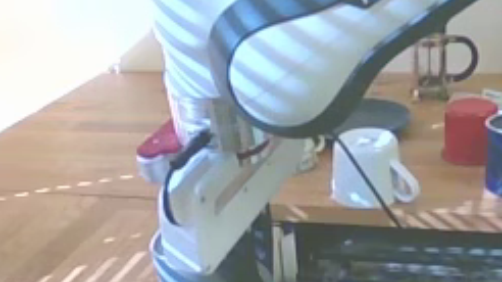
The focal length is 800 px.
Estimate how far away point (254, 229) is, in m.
0.700
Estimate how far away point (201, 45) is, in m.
0.580
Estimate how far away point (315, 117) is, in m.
0.495
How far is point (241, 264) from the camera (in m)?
0.717
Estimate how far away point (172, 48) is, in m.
0.591
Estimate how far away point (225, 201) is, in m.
0.638
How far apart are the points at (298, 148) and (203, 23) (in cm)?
20.5
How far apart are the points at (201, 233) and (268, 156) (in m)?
0.117
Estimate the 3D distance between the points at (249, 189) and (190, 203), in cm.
8.4
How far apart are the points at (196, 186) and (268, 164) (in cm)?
11.0
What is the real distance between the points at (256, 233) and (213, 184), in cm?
10.5
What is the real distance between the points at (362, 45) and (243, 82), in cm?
7.5
